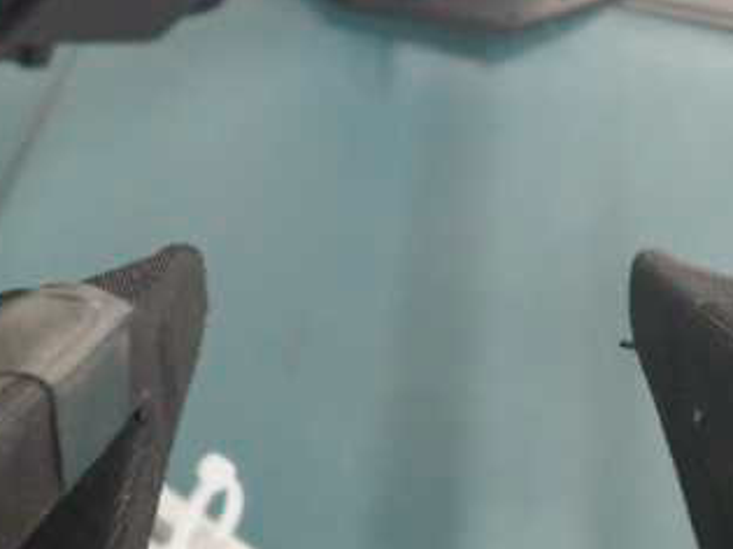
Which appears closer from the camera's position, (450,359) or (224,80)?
(450,359)

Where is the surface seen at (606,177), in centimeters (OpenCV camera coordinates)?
(10.9, -4.4, 67.2)

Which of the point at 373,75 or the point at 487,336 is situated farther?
the point at 373,75

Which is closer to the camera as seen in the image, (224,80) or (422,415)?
(422,415)

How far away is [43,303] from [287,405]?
1.337 feet

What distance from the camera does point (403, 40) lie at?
0.735 meters

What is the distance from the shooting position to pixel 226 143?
0.648 meters

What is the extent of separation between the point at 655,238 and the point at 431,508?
0.626 feet

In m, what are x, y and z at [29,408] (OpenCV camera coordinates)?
(-0.024, 0.009, 0.106)

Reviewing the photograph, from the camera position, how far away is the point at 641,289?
0.161 meters

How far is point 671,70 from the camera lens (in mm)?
755

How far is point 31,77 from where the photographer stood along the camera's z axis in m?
0.663

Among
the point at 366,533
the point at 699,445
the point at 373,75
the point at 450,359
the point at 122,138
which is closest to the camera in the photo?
the point at 699,445

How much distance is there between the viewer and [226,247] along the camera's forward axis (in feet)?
1.955

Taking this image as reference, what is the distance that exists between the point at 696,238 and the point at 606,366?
0.101 metres

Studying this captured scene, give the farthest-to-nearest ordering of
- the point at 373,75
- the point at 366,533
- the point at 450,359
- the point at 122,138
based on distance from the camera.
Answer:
the point at 373,75, the point at 122,138, the point at 450,359, the point at 366,533

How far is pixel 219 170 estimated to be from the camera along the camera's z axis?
632 mm

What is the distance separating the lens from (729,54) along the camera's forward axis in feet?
2.555

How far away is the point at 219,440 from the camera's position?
0.521 metres

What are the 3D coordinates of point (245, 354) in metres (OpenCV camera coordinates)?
(-0.045, 0.030, 0.554)

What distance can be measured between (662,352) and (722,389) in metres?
0.019

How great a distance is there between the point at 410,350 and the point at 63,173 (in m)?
0.164

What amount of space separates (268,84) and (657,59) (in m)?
0.211
